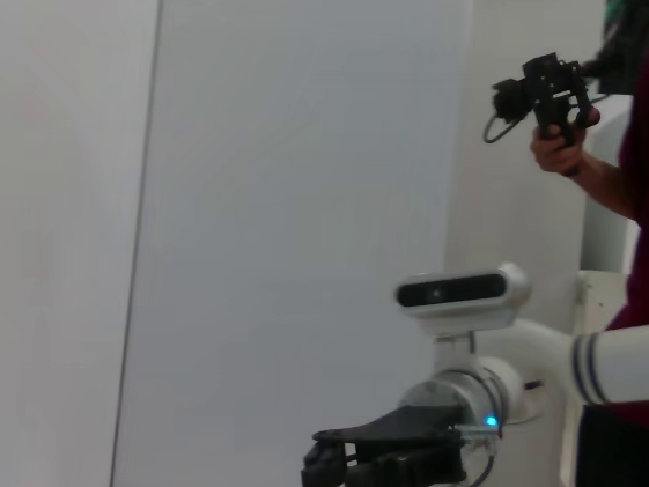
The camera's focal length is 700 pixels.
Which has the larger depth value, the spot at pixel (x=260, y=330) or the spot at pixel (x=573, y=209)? spot at pixel (x=573, y=209)
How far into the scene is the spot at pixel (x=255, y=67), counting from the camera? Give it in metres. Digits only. 0.956
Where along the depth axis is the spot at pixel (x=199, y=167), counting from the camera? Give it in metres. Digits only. 0.965
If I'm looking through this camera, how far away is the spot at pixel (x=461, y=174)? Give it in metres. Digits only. 0.954
